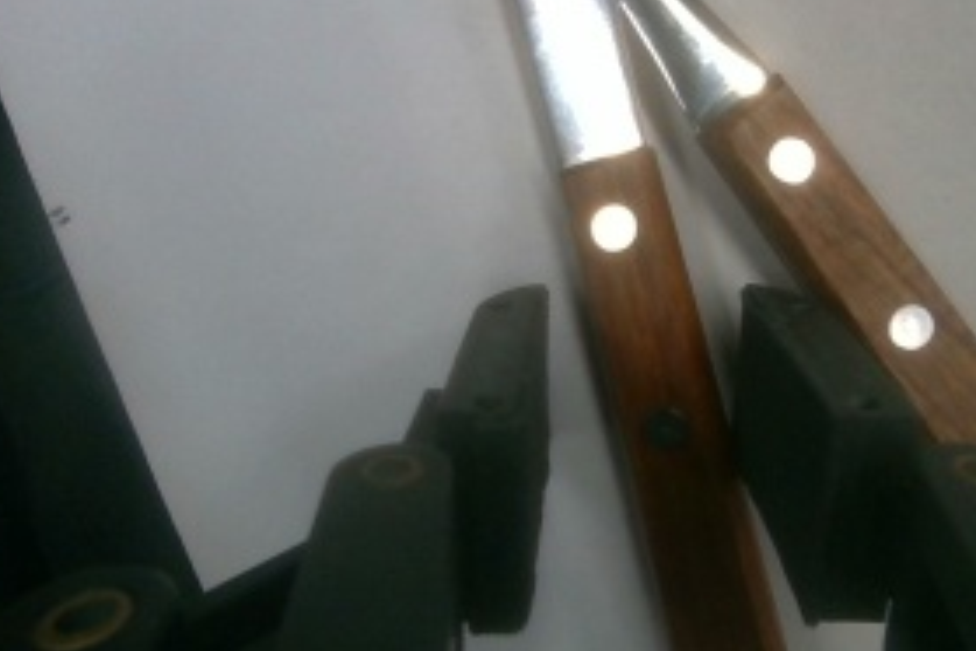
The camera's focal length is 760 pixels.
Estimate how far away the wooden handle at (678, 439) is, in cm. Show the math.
Physical size ~ 1.4 cm
Edge pixels: (625, 454), (726, 427)
Apparent size = sqrt((726 - 625)**2 + (454 - 427)**2) = 105 px
Depth = focal length * physical size / apparent size = 760 * 1.4 / 105 = 10.1 cm
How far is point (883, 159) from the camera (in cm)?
11.2
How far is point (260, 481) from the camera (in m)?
0.11
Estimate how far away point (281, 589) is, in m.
0.07
